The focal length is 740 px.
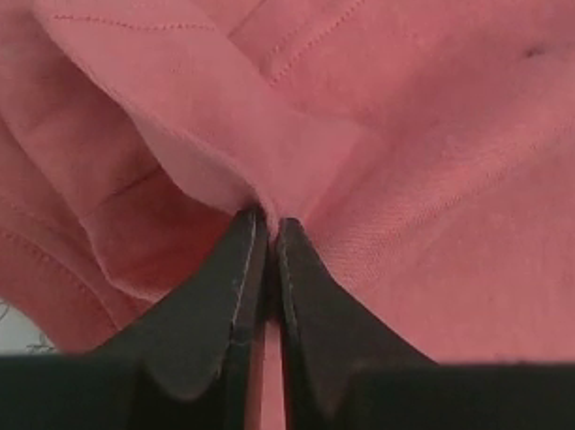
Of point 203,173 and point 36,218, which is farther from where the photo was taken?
point 36,218

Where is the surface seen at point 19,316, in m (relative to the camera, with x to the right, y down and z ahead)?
(-0.078, 0.029, 0.216)

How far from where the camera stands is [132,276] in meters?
0.175

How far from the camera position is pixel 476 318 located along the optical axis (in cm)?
21.7

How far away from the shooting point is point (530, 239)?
0.711 feet

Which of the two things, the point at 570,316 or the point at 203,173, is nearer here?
the point at 203,173

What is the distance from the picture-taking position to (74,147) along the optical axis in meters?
0.177

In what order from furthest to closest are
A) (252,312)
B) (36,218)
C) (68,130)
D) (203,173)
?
(36,218) → (68,130) → (203,173) → (252,312)

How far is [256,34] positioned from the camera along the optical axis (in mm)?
195

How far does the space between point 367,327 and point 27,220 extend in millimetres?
135

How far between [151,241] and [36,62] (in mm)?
51

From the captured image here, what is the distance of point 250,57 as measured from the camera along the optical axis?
19.4 centimetres

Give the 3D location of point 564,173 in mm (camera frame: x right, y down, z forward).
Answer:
(81, -12, 215)

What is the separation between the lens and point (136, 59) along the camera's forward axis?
0.156m

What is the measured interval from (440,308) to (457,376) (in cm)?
18.5

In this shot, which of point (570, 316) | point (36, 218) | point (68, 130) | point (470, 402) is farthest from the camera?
point (570, 316)

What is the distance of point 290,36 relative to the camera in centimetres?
19.6

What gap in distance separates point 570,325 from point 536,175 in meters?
0.045

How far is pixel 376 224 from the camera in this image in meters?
0.168

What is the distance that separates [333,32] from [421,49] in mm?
25

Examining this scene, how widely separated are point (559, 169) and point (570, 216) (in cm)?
1.4

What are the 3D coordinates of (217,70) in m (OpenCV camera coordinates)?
(-0.016, -0.033, 0.163)

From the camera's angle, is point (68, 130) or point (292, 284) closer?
point (292, 284)
